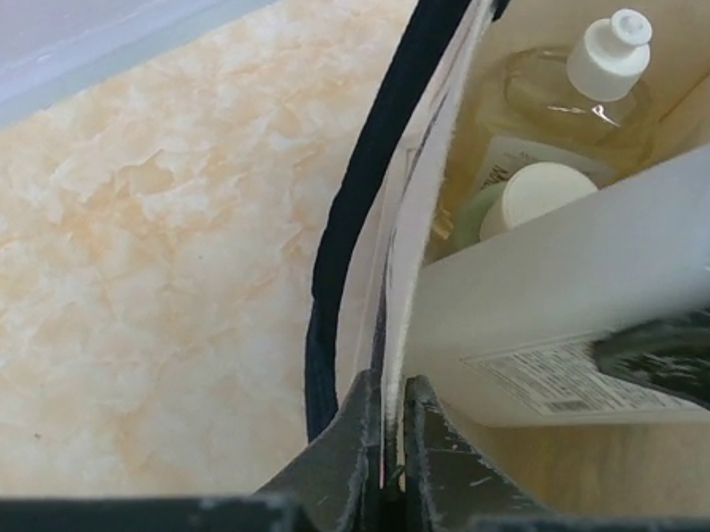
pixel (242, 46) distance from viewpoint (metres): 0.46
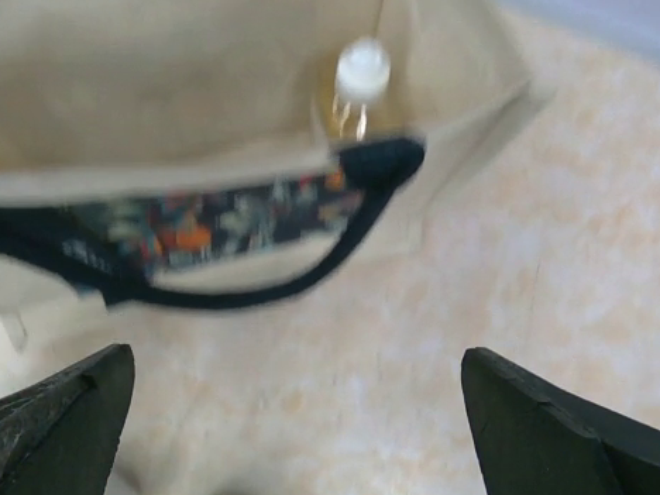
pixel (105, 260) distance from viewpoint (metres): 0.36
